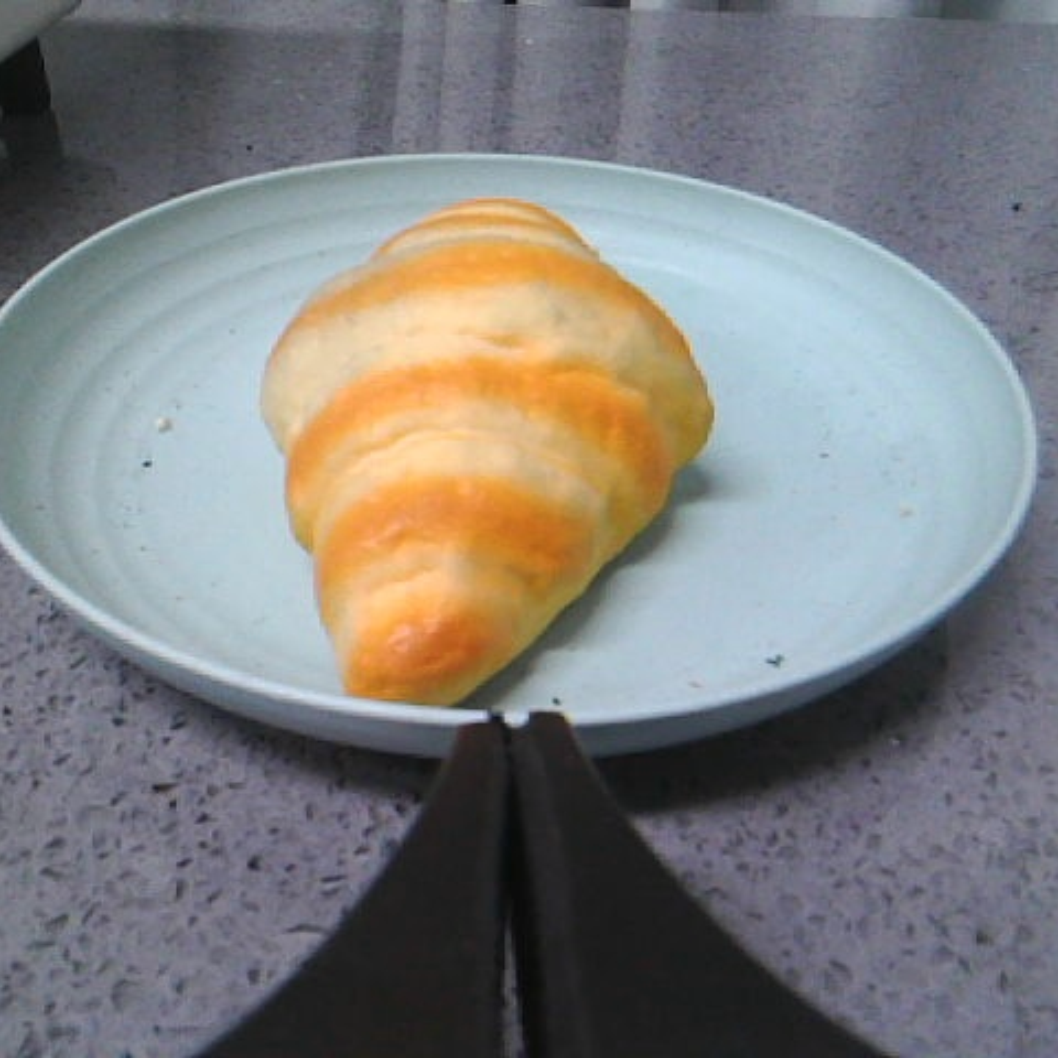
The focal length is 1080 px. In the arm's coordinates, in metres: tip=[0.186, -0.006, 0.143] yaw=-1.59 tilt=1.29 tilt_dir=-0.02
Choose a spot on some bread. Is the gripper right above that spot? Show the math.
Bread: pixel (466, 450)
Spot straight below the gripper: (523, 989)
Offset right in the image: about -0.007 m
Offset up in the image: about 0.069 m
Image right, in the arm's axes = (cos(yaw), sin(yaw)) = (cos(-1.59), sin(-1.59)) = (-0.019, -1.000)
Image up, in the arm's axes = (-sin(yaw), cos(yaw)) = (1.000, -0.019)
Move = offset right * image right + offset up * image up = -0.007 * (-0.019, -1.000) + 0.069 * (1.000, -0.019) = (0.069, 0.006) m
Goal = tip + move = (0.186, -0.006) + (0.069, 0.006) = (0.255, 0.000) m
Distance to move = sqrt(0.069^2 + 0.006^2) = 0.069 m
Lined up (within 0.02 m)? 0.069 >= 0.02, so no
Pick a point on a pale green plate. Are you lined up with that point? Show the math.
Pale green plate: pixel (862, 486)
Spot straight below the gripper: (523, 989)
Offset right in the image: about 0.072 m
Offset up in the image: about 0.104 m
Image right, in the arm's axes = (cos(yaw), sin(yaw)) = (cos(-1.59), sin(-1.59)) = (-0.019, -1.000)
Image up, in the arm's axes = (-sin(yaw), cos(yaw)) = (1.000, -0.019)
Move = offset right * image right + offset up * image up = 0.072 * (-0.019, -1.000) + 0.104 * (1.000, -0.019) = (0.103, -0.074) m
Goal = tip + move = (0.186, -0.006) + (0.103, -0.074) = (0.289, -0.080) m
Distance to move = sqrt(0.103^2 + (-0.074)^2) = 0.127 m
Lined up (within 0.02 m)? 0.127 >= 0.02, so no
